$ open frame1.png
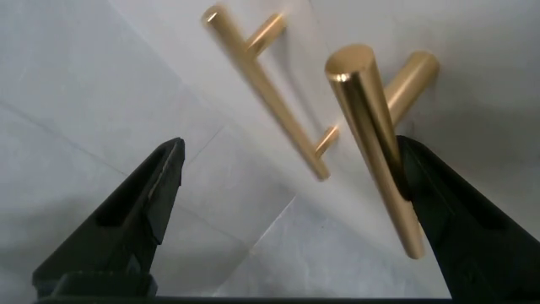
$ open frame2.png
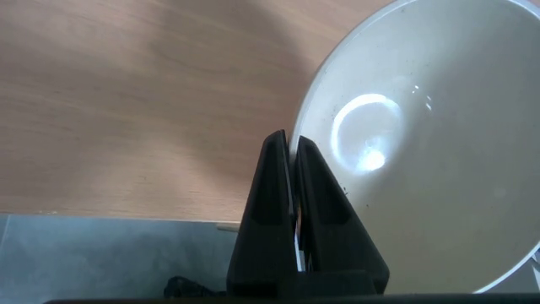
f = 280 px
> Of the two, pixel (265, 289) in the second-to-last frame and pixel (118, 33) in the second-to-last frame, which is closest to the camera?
pixel (118, 33) in the second-to-last frame
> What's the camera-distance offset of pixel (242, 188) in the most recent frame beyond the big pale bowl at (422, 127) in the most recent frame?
2.6 cm
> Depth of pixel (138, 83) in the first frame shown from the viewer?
47.9 cm
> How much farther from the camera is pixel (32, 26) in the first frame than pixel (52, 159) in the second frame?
24.2 cm
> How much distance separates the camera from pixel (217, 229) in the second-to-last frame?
75.0 cm
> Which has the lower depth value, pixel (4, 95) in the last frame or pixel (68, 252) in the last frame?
pixel (4, 95) in the last frame
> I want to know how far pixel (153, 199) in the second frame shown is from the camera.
15.6 cm
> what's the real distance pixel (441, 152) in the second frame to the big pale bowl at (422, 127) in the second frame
1.8 cm
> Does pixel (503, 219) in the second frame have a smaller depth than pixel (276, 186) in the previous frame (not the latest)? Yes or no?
yes
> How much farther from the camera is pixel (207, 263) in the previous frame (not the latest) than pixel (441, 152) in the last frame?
63.3 cm
